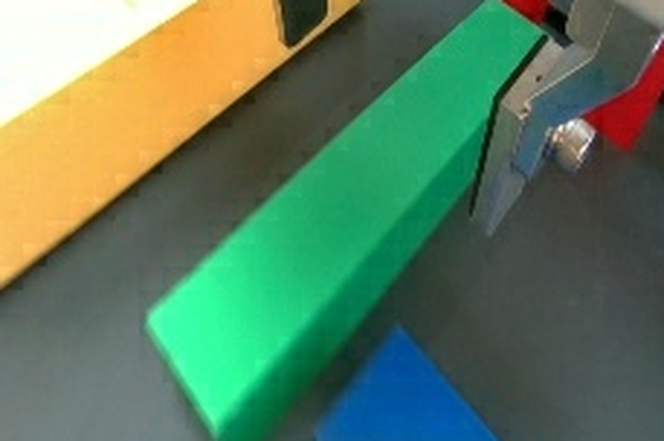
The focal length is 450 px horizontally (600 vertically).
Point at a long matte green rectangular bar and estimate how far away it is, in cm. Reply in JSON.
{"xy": [250, 326], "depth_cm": 13.9}
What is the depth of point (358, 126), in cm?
18.3
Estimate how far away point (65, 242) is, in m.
0.190
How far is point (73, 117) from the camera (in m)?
0.169
